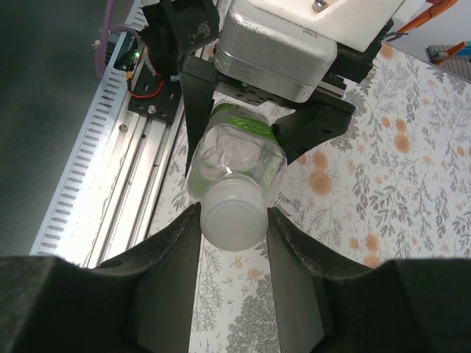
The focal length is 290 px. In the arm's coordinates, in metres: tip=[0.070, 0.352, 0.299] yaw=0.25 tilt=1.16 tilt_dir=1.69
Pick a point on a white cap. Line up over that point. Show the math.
White cap: pixel (234, 213)
Spot straight below the gripper: (233, 212)
Gap right in the image: about -0.003 m
Gap up in the image: about -0.002 m
Image right, in the arm's axes = (cos(yaw), sin(yaw)) = (cos(0.25), sin(0.25)) = (0.969, 0.247)
Image up, in the arm's axes = (-sin(yaw), cos(yaw)) = (-0.247, 0.969)
Move = gap right * image right + gap up * image up = -0.003 * (0.969, 0.247) + (-0.002) * (-0.247, 0.969) = (-0.002, -0.003) m
Target = tip + move = (0.070, 0.352) + (-0.002, -0.003) = (0.068, 0.349) m
Length of the move = sqrt((-0.002)^2 + (-0.003)^2) = 0.004 m
Lined up before the move (within 0.02 m)? 0.004 < 0.02, so yes
